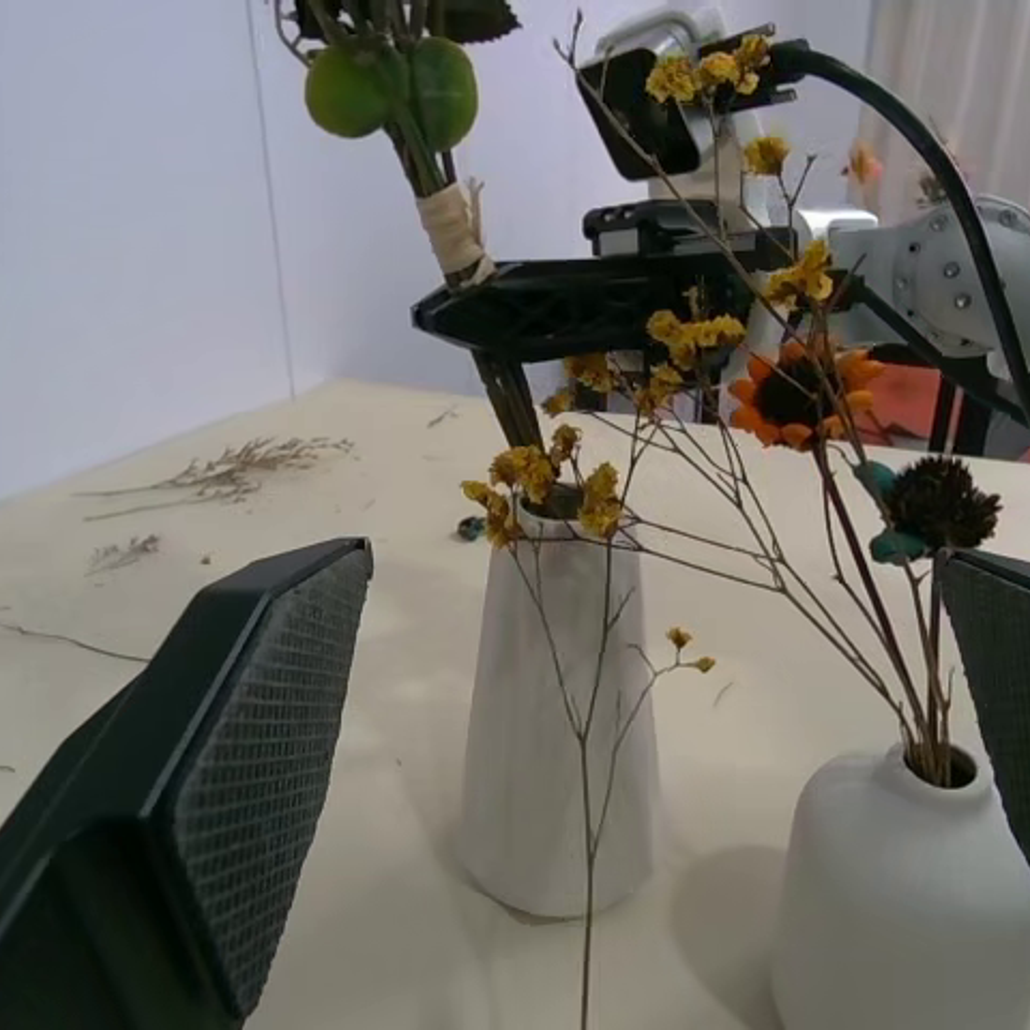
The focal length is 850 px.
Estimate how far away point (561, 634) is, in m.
0.261
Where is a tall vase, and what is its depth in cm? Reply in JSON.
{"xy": [524, 788], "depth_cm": 27.3}
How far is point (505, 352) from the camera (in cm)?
25.1
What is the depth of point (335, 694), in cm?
9.1
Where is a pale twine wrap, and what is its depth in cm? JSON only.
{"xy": [449, 213], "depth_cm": 23.1}
